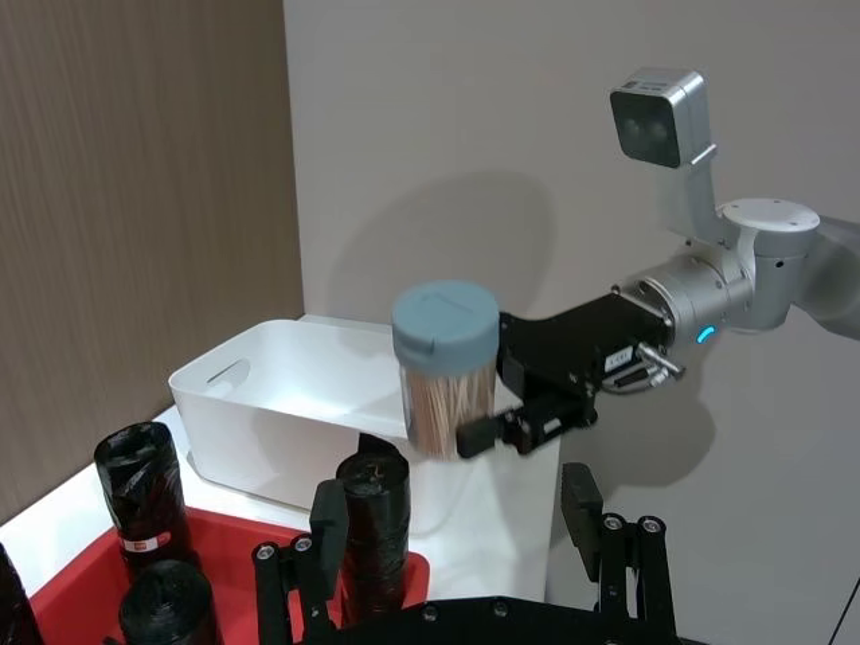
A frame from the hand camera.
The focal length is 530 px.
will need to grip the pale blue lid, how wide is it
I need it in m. roughly 0.048 m
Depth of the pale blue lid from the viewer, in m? 0.244 m.
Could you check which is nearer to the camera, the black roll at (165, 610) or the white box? The black roll, I think.
